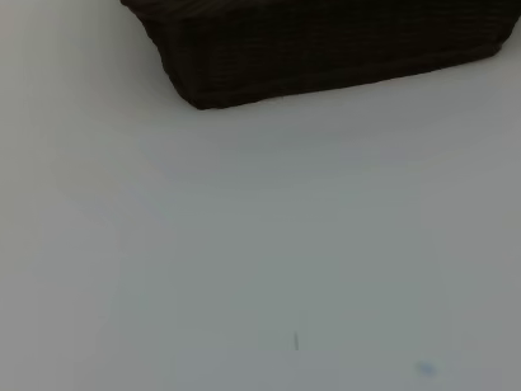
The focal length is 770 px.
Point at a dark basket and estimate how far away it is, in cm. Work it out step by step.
Pixel: (334, 42)
Edge pixels: (156, 47), (501, 47)
Size in the image = 501 - 156 = 345 px
Physical size ≈ 24.8 cm
Depth = focal length · physical size / size in the image = 770 · 24.8 / 345 = 55.4 cm
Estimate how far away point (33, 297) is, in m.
0.46
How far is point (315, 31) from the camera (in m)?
0.50
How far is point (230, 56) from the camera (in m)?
0.50
